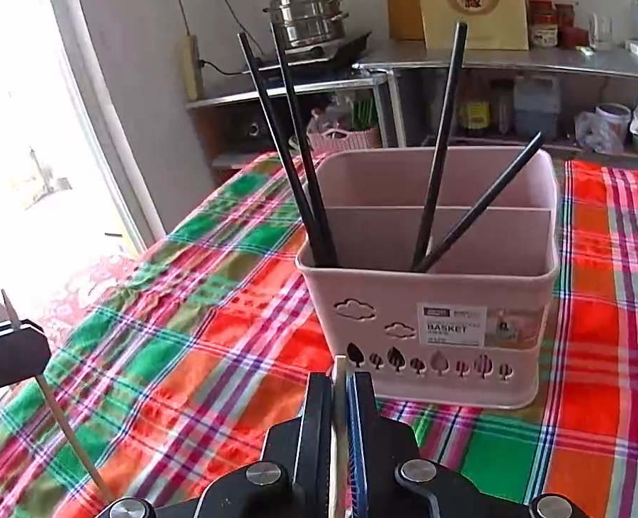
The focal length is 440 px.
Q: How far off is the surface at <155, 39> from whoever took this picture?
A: Roughly 125.7 cm.
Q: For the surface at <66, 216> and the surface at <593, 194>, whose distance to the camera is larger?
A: The surface at <66, 216>.
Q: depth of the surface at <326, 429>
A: Roughly 9.4 cm.
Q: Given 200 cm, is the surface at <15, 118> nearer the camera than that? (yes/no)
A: No.
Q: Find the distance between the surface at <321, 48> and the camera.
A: Roughly 117.7 cm.
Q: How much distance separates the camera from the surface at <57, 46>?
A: Roughly 107.0 cm.
